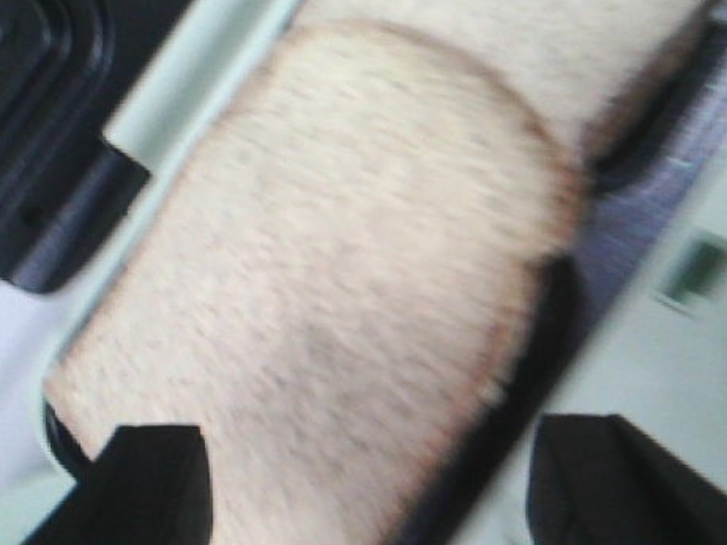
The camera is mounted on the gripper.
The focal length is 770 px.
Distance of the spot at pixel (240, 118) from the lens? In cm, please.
19.6 cm.
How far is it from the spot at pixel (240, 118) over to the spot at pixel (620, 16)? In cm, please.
9.3 cm.
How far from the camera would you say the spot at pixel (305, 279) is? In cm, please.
17.8 cm.
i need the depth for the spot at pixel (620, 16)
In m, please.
0.174 m.
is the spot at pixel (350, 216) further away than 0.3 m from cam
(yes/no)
No.
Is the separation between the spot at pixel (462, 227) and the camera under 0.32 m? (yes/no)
Yes.
